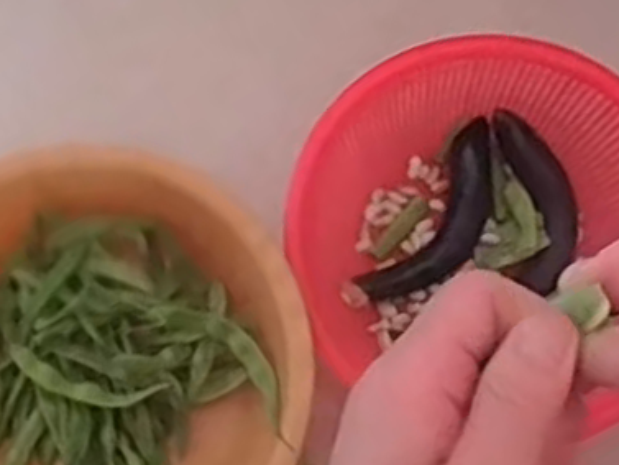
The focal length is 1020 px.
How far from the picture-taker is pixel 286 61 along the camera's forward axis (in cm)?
84.8

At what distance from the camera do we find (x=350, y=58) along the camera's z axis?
852 millimetres

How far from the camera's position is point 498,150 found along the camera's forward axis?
79.9cm

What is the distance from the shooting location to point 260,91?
0.841m

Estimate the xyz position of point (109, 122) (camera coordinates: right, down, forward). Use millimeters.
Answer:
(-167, -91, 836)

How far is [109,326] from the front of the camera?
74.1 cm

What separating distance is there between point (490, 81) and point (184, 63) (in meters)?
0.253

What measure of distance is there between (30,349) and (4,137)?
201mm

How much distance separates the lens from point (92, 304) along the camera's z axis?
732 mm

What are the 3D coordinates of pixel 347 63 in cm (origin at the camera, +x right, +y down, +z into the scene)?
(3.0, -14.0, 85.0)

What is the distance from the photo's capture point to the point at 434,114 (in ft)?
2.593

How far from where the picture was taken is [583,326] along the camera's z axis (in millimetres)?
294

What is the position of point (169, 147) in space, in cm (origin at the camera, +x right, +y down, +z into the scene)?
(-11.6, -7.0, 83.0)

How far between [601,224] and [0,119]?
1.595 ft

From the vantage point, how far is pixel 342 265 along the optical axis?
765mm

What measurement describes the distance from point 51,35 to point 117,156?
19.5cm
